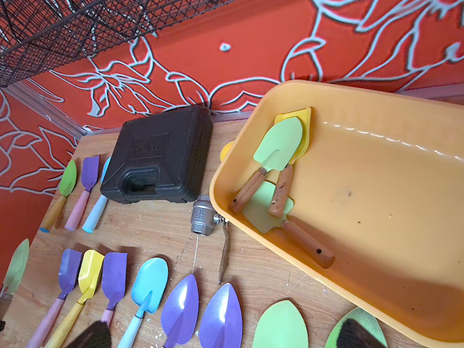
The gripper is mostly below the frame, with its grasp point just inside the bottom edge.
| the storage box at [445, 217] horizontal offset from tool tip | Right by 0.276 m |
| approach-axis distance from fingertips to the storage box at [445, 217] | 0.199 m |
